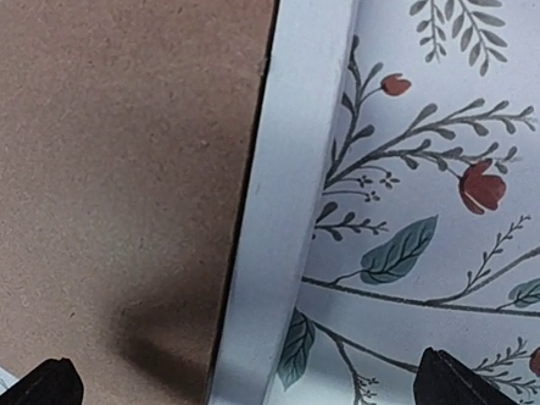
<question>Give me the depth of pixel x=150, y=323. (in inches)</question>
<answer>4.0 in</answer>
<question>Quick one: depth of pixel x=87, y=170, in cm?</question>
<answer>9.7 cm</answer>
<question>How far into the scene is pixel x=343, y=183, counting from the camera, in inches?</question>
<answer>3.9 in</answer>
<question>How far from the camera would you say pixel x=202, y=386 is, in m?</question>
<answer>0.103 m</answer>
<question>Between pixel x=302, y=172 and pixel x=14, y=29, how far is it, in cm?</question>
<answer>9.0 cm</answer>
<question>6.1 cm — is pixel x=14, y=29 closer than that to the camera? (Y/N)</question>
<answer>N</answer>
